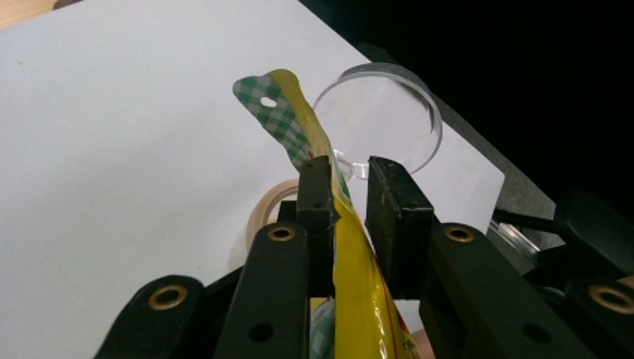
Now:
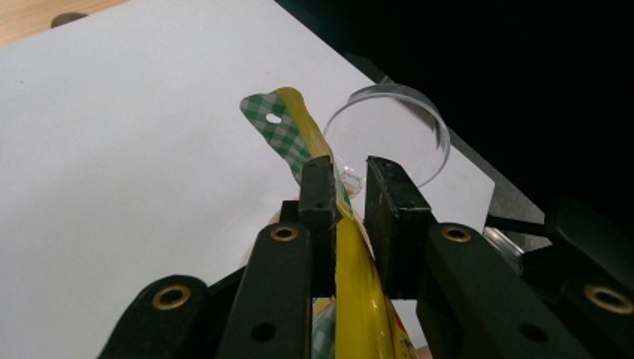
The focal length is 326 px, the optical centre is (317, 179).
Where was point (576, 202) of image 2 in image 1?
[590, 197]
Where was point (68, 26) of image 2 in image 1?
[70, 7]
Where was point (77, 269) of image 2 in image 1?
[68, 247]
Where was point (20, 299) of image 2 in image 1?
[12, 274]
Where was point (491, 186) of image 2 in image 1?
[501, 179]
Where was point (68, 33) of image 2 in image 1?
[69, 15]
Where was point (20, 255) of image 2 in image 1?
[13, 231]
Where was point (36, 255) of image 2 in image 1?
[29, 231]
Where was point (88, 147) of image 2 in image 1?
[85, 128]
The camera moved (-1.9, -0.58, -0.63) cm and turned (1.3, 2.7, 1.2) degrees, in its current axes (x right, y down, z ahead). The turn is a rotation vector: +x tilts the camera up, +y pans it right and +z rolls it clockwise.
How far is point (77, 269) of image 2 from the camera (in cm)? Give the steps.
Match in image 1: (68, 247)
Lens distortion: small
Without the rotation = (68, 247) rotated by (-1.3, -2.7, -1.2) degrees = (43, 263)
Shift in x = 43 - 77 = -34 px
Pixels from centre = 43 - 317 = -274 px
Depth = (focal length * move right - pixels from centre * move ahead) / shift = (326 * (-1.9) - (-274) * (-0.63)) / (-34) = (-619.4 - 172.62) / (-34) = -792.02 / (-34) = 23.3 cm
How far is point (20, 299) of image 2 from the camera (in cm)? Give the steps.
Match in image 1: (12, 274)
Lens distortion: small
Without the rotation = (12, 274) rotated by (-1.3, -2.7, -1.2) degrees = (-18, 294)
Shift in x = -18 - 20 = -38 px
Pixels from centre = -18 - 317 = -335 px
Depth = (focal length * move right - pixels from centre * move ahead) / shift = (326 * (-1.9) - (-335) * (-0.63)) / (-38) = (-619.4 - 211.05) / (-38) = -830.45 / (-38) = 21.9 cm
